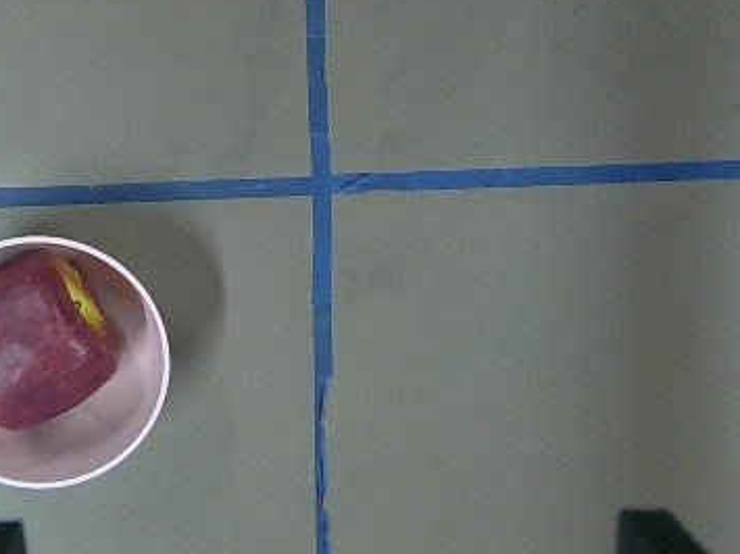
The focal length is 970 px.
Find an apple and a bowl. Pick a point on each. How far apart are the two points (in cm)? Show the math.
Apple: pixel (28, 338), depth ~ 45.5 cm
Bowl: pixel (69, 448), depth ~ 47.7 cm
Difference across the image ~ 6.0 cm
Depth difference = 47.7 - 45.5 = 2.2 cm
Straight-line distance = sqrt(difference across the image**2 + depth difference**2) = sqrt(6.0**2 + 2.2**2) = 6.4 cm
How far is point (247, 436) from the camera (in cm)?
51.2
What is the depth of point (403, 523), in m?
0.52
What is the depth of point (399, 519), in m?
0.52
